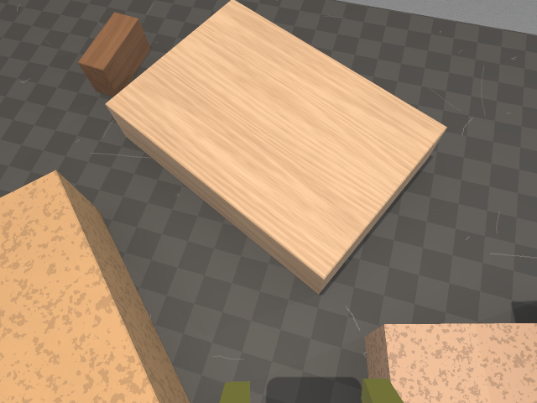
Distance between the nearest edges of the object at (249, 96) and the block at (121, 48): 1.3 inches
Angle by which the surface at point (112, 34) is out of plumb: 90 deg
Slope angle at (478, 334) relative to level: 0 deg
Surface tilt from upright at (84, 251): 89 deg
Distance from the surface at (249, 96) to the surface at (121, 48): 4.7 inches
